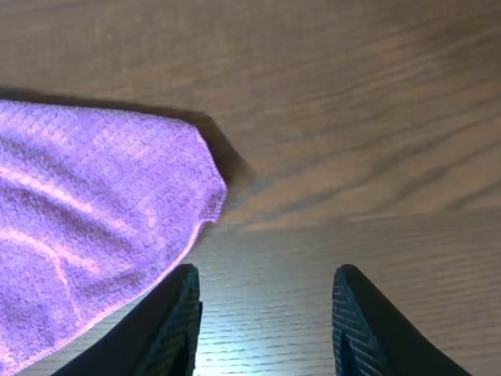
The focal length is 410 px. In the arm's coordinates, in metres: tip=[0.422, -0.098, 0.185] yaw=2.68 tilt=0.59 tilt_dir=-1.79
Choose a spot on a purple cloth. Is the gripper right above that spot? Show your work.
Purple cloth: pixel (43, 205)
Going straight down, the gripper lands at: (309, 236)
Gap right in the image ≈ -0.192 m
Gap up in the image ≈ 0.020 m
Image right, in the arm's axes = (cos(yaw), sin(yaw)) = (cos(2.68), sin(2.68)) = (-0.895, 0.445)
Image up, in the arm's axes = (-sin(yaw), cos(yaw)) = (-0.445, -0.895)
Move = gap right * image right + gap up * image up = -0.192 * (-0.895, 0.445) + 0.020 * (-0.445, -0.895) = (0.163, -0.103) m
Goal = tip + move = (0.422, -0.098) + (0.163, -0.103) = (0.585, -0.201) m
Length of the move = sqrt(0.163^2 + (-0.103)^2) = 0.193 m
Lined up (within 0.02 m)? 0.193 >= 0.02, so no
